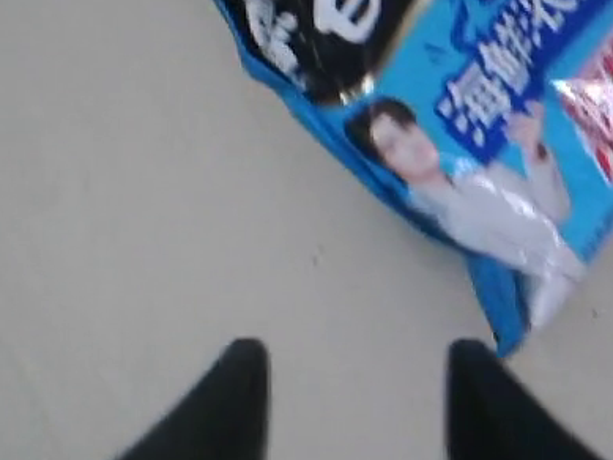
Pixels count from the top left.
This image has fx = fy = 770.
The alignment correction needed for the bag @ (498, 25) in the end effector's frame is 3.5cm to the right and 4.1cm up.
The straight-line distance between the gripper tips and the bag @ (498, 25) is 11.0cm.
